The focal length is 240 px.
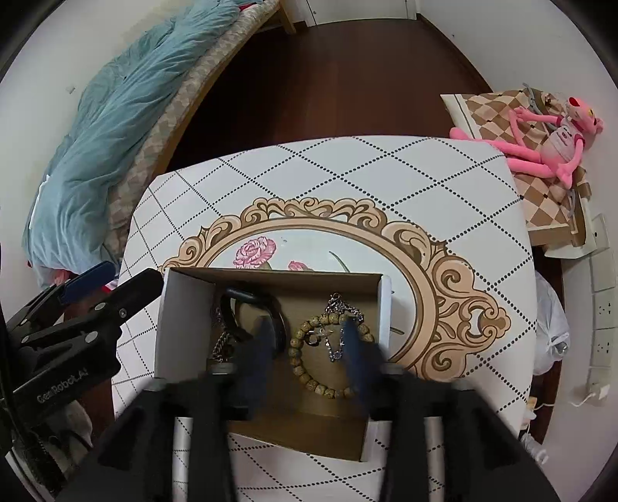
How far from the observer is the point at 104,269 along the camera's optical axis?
0.149m

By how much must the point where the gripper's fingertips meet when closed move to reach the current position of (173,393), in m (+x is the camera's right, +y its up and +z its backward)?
(-0.053, -0.014, 0.058)

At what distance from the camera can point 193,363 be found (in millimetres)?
200

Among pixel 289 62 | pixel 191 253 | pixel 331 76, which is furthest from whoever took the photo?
pixel 289 62

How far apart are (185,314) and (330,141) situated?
9.58 inches

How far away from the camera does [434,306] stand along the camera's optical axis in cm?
17.9

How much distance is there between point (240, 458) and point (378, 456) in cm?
14.4

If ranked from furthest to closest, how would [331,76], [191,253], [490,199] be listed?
[331,76] > [191,253] > [490,199]

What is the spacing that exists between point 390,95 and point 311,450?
44.86 inches

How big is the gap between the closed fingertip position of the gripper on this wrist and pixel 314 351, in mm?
78

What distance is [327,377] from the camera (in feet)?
0.612

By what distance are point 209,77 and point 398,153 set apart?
730 mm

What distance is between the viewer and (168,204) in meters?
0.311

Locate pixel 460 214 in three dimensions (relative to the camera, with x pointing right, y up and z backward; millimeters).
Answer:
(146, 46, -191)

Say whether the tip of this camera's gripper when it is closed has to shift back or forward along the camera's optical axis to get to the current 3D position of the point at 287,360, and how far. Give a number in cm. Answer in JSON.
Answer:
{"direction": "forward", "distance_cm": 7.1}

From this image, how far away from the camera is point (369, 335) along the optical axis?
0.179 m

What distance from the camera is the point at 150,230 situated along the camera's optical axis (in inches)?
12.19

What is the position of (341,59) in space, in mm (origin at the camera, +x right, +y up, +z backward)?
(190, 1137, -963)

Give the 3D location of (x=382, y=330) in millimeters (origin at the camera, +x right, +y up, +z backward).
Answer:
(41, -37, -122)

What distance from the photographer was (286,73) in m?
1.039

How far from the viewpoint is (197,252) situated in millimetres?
266

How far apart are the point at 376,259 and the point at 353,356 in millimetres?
123

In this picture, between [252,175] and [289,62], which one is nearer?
[252,175]

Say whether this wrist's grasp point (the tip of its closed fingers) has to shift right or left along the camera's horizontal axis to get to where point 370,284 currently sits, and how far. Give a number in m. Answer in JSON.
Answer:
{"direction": "right", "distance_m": 0.041}

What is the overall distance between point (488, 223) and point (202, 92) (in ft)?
2.731
